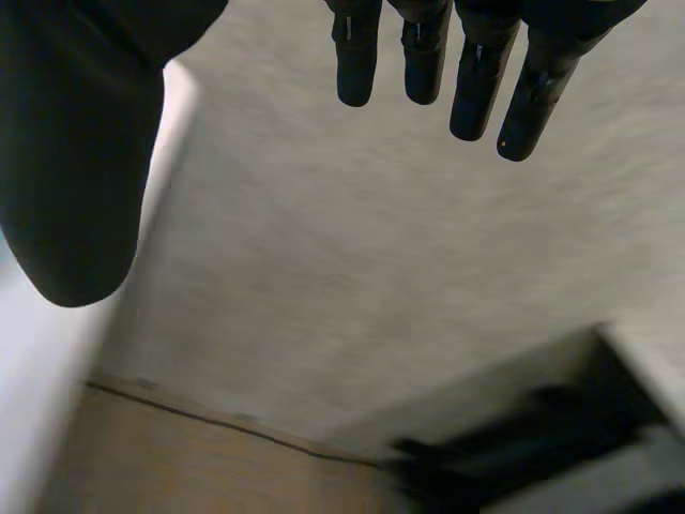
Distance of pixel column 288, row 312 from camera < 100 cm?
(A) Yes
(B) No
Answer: A
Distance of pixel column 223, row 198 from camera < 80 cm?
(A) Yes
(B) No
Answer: A
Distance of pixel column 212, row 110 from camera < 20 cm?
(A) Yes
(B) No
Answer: B
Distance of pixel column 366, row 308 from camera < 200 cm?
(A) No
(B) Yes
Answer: B
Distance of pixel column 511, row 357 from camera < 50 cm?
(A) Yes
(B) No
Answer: B
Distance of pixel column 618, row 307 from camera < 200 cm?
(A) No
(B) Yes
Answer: B
